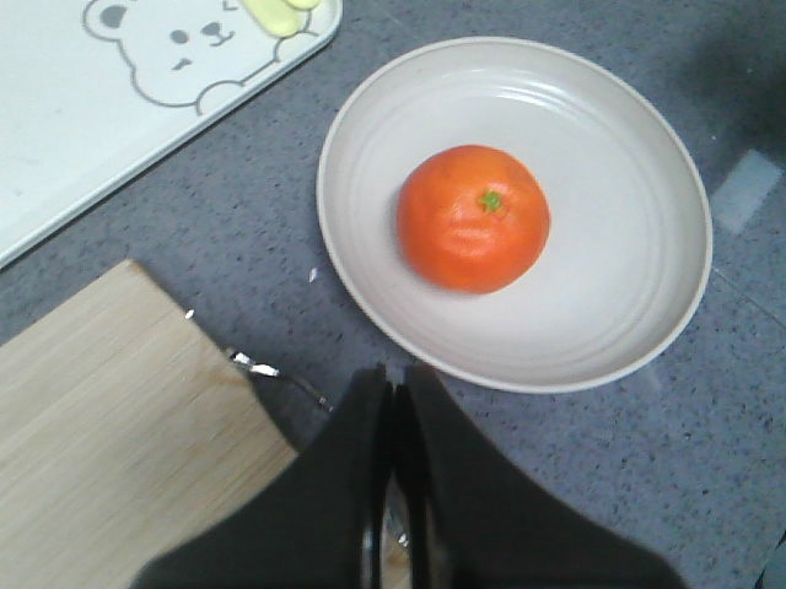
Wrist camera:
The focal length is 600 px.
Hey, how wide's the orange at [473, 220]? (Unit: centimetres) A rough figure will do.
7 centimetres
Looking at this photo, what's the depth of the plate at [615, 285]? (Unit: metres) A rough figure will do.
0.32 metres
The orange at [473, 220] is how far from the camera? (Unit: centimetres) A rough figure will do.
26 centimetres
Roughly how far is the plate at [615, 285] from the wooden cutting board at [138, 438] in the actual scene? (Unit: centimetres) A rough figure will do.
24 centimetres
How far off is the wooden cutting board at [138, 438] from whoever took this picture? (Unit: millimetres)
248 millimetres
